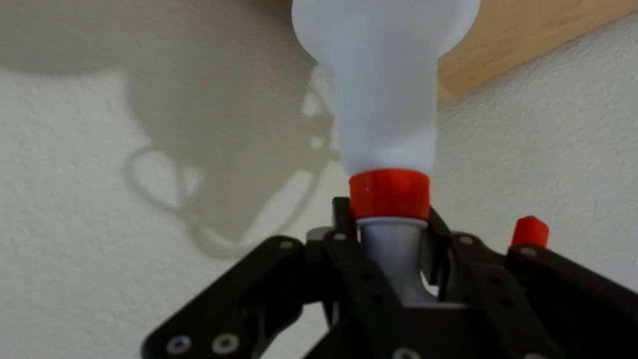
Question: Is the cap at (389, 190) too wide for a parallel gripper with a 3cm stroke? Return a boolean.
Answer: false

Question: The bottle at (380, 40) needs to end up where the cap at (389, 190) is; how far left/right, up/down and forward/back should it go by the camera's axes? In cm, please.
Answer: right: 0.2cm, then down: 6.2cm, then back: 0.8cm

